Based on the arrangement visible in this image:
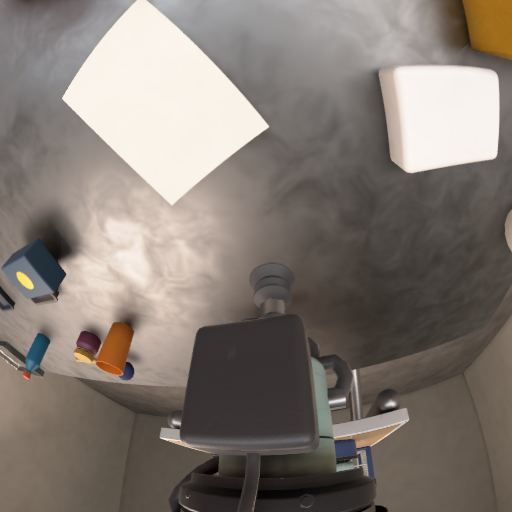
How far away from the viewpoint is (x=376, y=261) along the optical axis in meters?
0.371

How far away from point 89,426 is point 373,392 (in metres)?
4.873

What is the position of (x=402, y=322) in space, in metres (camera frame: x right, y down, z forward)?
(0.339, 0.154, 0.490)

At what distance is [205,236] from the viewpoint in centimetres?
34.5

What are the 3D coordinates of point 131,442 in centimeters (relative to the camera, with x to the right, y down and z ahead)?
(-265.2, 397.2, 375.6)

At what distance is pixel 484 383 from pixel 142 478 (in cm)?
637.5

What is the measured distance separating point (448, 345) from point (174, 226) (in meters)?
3.225

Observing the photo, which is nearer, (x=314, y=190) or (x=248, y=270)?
(x=314, y=190)

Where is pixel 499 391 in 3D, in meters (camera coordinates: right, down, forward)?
(3.576, 1.990, 1.961)

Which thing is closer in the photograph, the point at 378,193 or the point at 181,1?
the point at 181,1

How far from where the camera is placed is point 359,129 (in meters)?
0.243

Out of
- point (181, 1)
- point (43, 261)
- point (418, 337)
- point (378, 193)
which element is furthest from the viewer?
point (418, 337)

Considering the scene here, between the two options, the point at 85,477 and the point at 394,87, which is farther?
the point at 85,477

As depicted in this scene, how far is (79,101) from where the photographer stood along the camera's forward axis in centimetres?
20.8

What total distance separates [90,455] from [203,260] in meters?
5.157

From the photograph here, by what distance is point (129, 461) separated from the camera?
3.400m

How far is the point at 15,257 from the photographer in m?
0.294

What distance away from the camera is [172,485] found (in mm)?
2974

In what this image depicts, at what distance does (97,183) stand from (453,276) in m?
0.652

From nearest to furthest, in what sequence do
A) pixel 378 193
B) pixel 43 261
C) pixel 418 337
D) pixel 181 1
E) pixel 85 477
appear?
1. pixel 181 1
2. pixel 378 193
3. pixel 43 261
4. pixel 418 337
5. pixel 85 477

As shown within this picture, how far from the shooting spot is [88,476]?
2.393 m

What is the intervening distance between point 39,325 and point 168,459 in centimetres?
474.5

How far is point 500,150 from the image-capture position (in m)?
0.224
